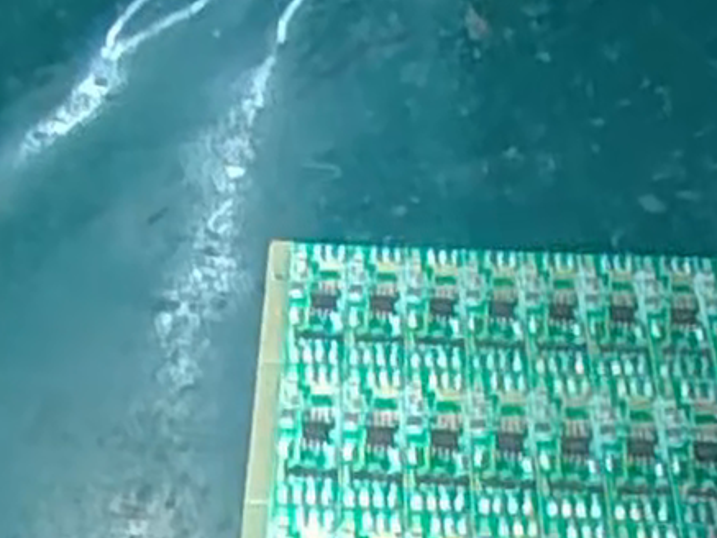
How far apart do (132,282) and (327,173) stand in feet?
0.175

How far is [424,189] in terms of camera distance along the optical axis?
0.969 ft

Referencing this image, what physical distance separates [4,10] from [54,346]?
11.4 cm

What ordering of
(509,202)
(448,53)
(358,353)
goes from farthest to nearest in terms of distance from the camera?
1. (448,53)
2. (509,202)
3. (358,353)

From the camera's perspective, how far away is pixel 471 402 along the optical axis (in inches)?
9.98

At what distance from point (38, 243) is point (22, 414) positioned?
4.6cm

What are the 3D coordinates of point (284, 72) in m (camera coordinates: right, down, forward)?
(-0.018, -0.048, 0.321)

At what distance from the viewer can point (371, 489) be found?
0.786ft

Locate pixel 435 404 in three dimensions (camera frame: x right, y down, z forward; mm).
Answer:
(15, 26, 253)

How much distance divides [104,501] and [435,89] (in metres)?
0.135

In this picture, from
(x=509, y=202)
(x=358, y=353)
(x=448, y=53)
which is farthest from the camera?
(x=448, y=53)

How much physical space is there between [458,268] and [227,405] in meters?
0.059

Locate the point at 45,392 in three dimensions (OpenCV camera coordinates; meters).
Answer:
(-0.062, 0.024, 0.254)

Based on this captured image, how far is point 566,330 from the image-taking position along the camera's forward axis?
26.6 cm

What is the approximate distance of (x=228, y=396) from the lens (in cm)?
25.4

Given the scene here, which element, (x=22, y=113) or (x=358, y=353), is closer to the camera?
(x=358, y=353)

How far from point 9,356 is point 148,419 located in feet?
0.112

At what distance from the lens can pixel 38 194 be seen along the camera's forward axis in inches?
11.39

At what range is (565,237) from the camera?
287 mm

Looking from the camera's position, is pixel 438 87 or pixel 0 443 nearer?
pixel 0 443

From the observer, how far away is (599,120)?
0.313 metres

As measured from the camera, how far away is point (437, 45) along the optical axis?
33.0cm

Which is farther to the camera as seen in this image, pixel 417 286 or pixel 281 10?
pixel 281 10
